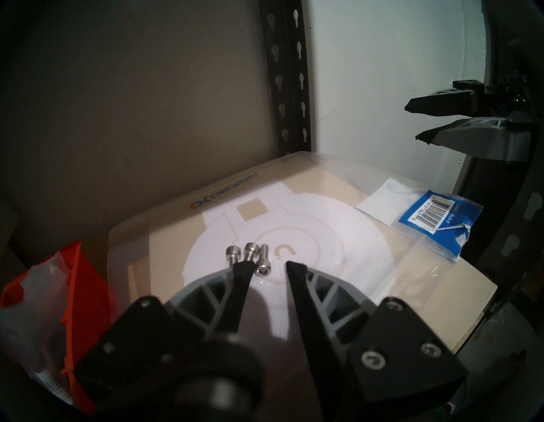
How much farther than the red case located at <73, 283> is the point at <233, 91> from the camera (m)? Leave out the unit.
0.161
How much farther than the bagged flat box located at <383, 283> is the point at <314, 126> from the camera (m)? Leave out the unit.
0.242
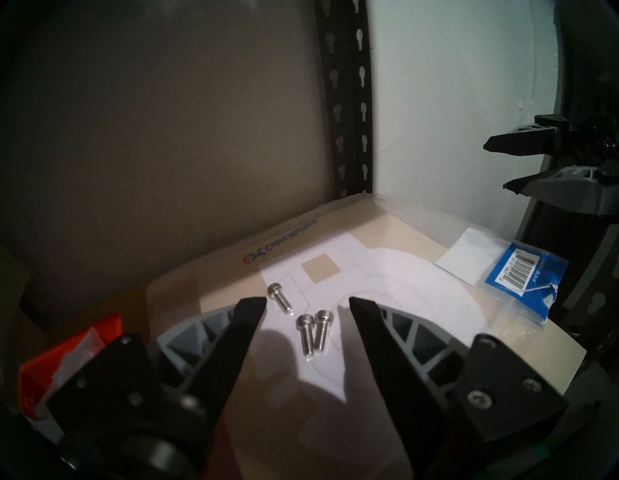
How much farther than the point at <414, 337> is the point at <288, 73> from the camera (m)? Leave out the unit.
0.149
